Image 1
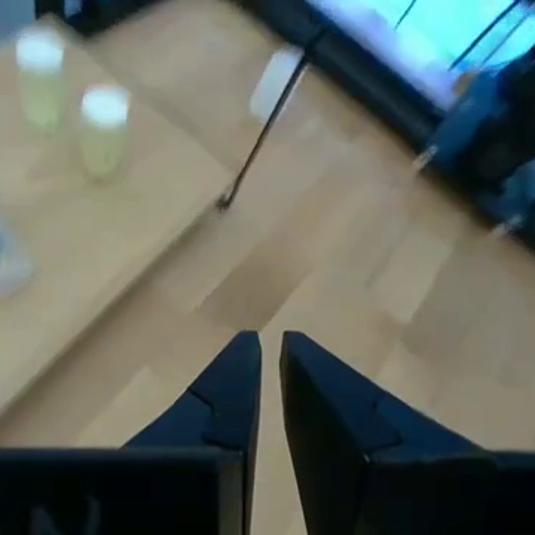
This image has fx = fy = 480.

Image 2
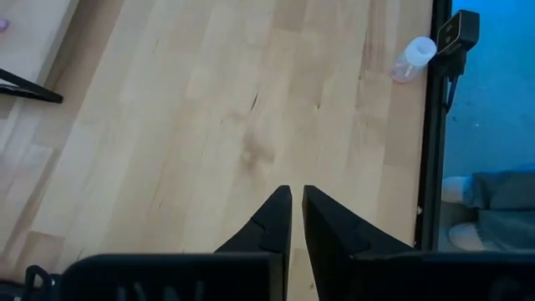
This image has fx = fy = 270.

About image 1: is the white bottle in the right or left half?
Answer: Left
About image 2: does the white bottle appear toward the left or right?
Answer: Right
